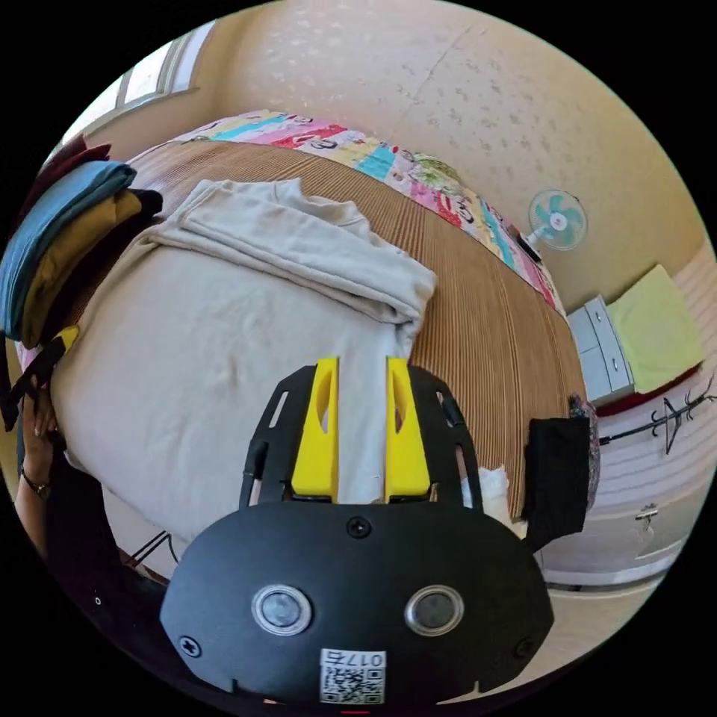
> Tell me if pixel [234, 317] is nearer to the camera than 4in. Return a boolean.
false
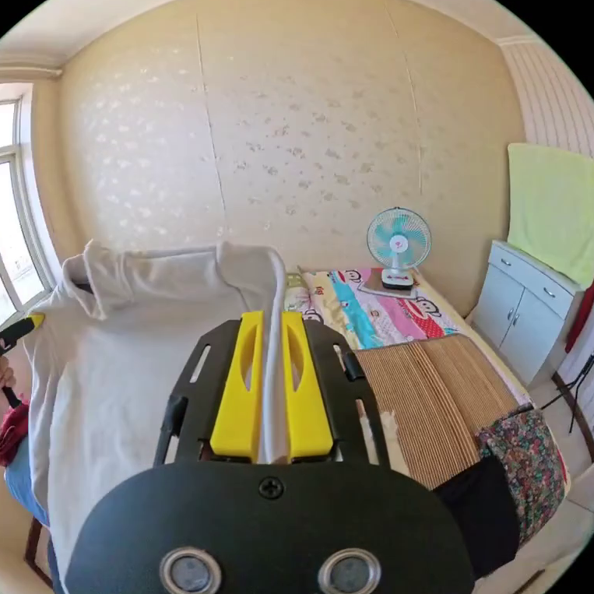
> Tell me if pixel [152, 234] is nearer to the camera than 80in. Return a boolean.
true
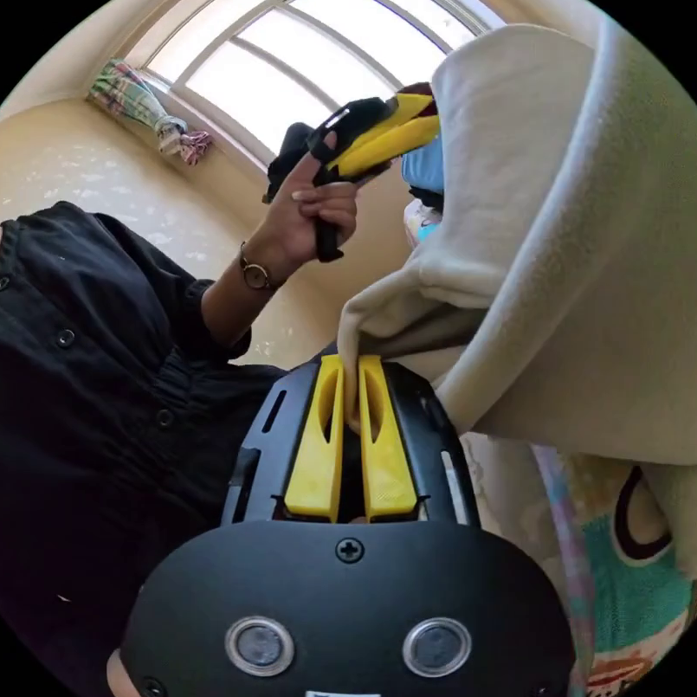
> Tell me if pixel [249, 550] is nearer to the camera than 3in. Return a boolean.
true
